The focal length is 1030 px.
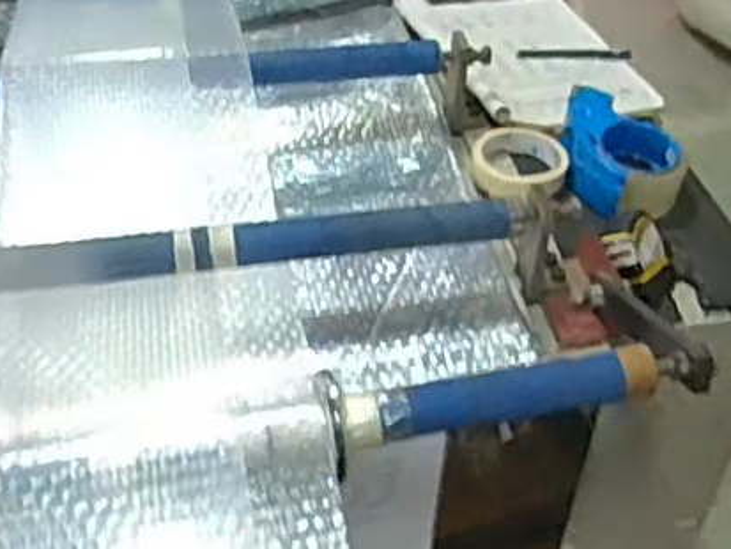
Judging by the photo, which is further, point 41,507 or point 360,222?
point 360,222

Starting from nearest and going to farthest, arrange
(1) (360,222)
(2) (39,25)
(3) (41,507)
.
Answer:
(3) (41,507) → (1) (360,222) → (2) (39,25)

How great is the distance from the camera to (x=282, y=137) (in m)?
1.064

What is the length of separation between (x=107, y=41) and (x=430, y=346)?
45.5 cm

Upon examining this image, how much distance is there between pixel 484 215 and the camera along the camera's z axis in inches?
32.02

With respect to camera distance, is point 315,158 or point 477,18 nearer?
point 315,158

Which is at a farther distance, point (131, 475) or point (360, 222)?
point (360, 222)

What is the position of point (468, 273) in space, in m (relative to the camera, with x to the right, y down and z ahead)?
(0.091, -0.001, 0.905)

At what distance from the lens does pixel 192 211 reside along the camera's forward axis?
869mm

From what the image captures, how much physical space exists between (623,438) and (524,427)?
0.124 m

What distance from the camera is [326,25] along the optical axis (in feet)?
4.114

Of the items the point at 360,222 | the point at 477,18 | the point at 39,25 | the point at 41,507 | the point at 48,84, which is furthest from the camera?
the point at 477,18

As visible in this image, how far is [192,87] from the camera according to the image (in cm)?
95.5

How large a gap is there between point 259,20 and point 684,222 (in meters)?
0.588

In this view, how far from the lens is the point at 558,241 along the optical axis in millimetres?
960

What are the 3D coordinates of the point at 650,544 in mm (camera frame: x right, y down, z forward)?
(312, 295, 1113)

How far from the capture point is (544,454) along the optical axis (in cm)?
92.3

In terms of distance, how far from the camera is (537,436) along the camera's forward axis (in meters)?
0.908

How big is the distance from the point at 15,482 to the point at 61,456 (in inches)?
1.23

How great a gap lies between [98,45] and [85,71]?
0.176 feet

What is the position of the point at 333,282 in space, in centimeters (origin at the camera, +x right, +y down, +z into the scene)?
(-2.8, 0.7, 89.2)

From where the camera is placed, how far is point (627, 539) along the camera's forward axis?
1.106 metres

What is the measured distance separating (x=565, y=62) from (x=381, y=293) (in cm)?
46.3
